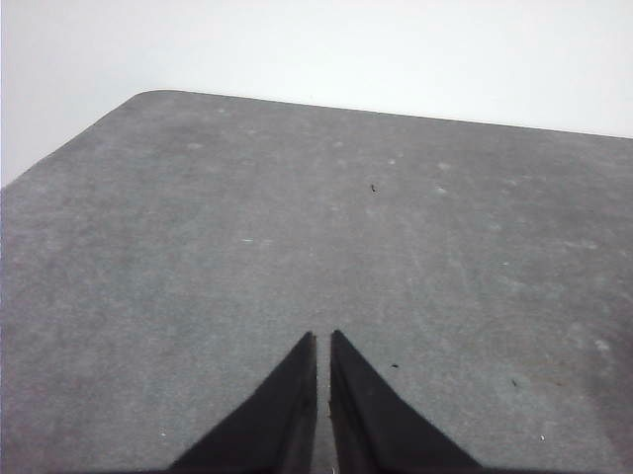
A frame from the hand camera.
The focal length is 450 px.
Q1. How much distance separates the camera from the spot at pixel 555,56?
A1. 67.2 cm

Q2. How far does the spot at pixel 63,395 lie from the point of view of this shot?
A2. 23.8 cm

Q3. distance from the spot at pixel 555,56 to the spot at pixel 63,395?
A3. 73.9 cm

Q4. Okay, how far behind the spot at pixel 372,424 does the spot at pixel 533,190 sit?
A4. 44.4 cm

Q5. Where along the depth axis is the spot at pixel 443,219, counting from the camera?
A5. 44.0 cm

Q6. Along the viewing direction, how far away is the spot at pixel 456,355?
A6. 28.9 cm

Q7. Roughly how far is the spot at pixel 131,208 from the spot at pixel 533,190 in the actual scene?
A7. 43.2 cm

